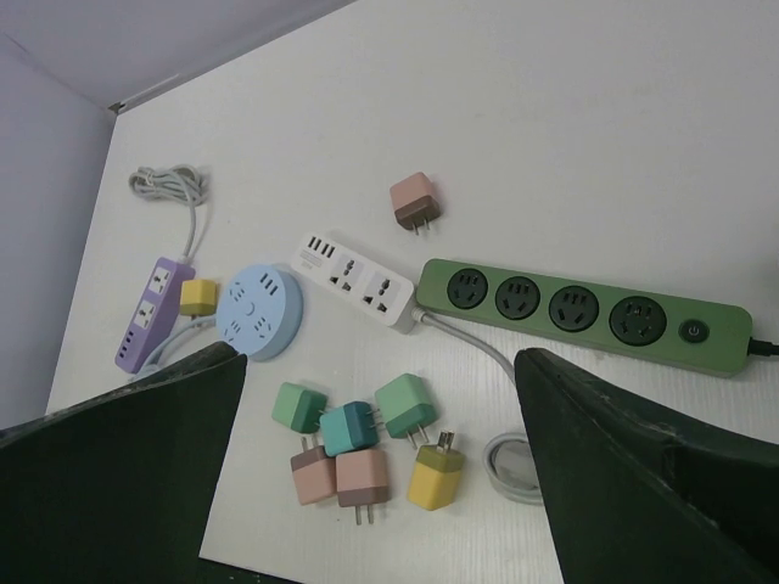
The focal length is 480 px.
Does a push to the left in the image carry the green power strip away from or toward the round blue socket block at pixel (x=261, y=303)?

toward

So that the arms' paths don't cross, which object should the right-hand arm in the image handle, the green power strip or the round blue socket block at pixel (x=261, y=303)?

the green power strip

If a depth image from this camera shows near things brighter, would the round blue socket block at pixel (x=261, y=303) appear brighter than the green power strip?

no

